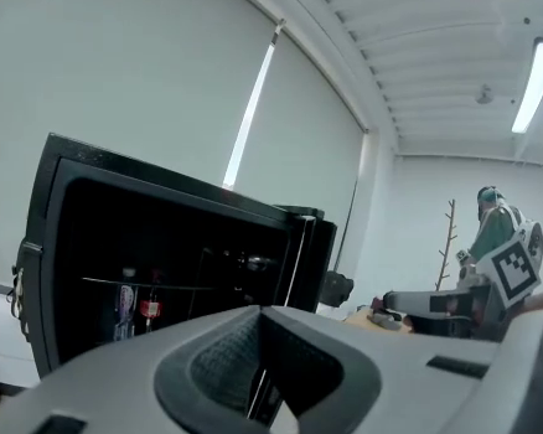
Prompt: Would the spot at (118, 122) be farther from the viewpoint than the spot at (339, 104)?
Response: no

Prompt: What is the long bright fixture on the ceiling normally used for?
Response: It is normally used to light up the room.

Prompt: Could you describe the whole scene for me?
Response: A black cabinet that looks like a small fridge stands open, with a couple of bottles inside, in front of large pale window blinds. On the right, a person in a green top stands near a wooden coat-tree-like stand and some equipment with a black-and-white square marker. Grey and black gripper parts fill the bottom of the view, and a bright strip light hangs from the white ceiling.

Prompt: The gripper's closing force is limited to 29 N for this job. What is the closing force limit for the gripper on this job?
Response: The closing force limit is 29 N.

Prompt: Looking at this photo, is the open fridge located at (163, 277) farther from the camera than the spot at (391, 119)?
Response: no

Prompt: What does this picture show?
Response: It shows a tilted, low view from a gripper of an open black fridge-like cabinet in a white room, with a person standing off to the right.

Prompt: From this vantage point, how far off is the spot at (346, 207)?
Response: approximately 2.23 m

